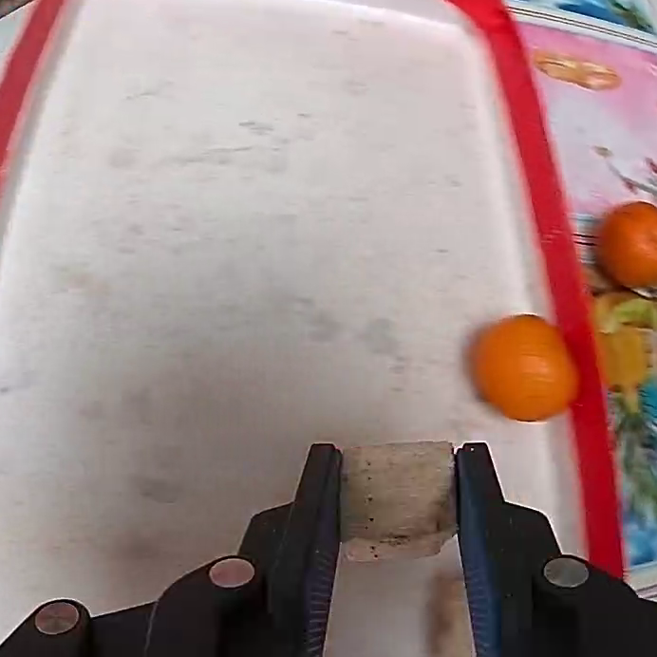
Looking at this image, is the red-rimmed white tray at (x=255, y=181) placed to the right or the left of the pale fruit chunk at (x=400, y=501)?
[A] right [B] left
B
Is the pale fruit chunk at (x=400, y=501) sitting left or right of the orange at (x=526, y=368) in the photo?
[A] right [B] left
B
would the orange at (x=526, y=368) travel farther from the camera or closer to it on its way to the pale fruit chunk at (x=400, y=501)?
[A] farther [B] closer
B
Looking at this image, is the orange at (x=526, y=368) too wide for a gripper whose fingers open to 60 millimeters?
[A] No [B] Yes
A
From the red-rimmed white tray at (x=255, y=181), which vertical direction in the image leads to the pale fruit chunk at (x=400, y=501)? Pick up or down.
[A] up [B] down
B
